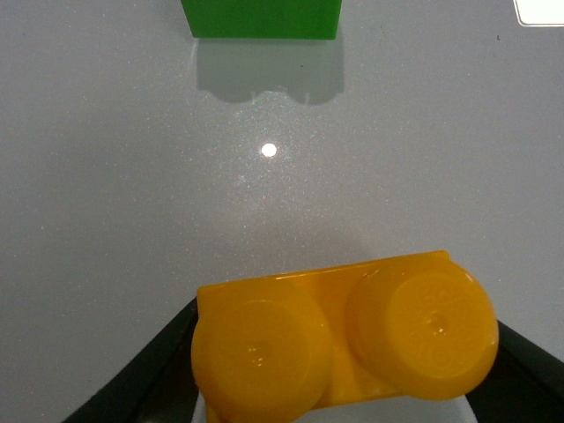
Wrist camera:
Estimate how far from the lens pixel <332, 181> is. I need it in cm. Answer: 13.7cm
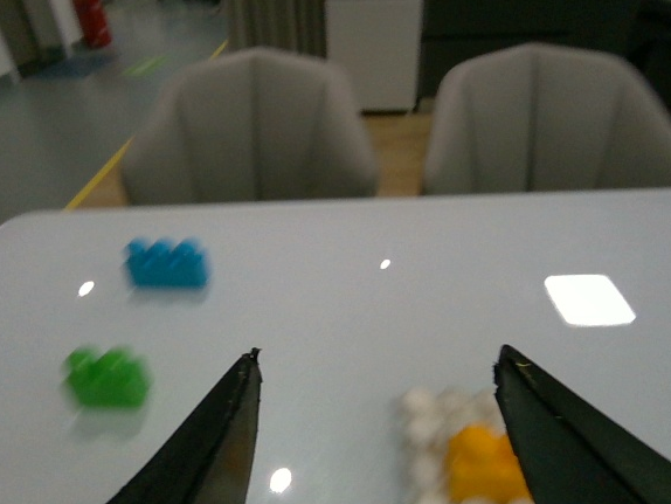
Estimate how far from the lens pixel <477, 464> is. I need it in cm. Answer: 33.7cm
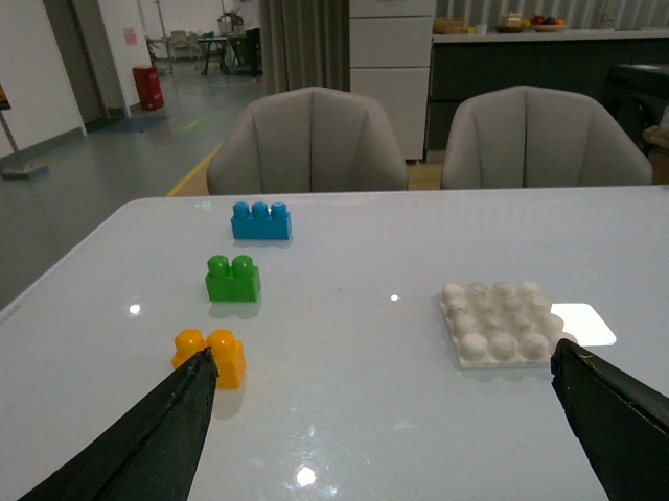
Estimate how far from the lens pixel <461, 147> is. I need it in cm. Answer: 100.6cm
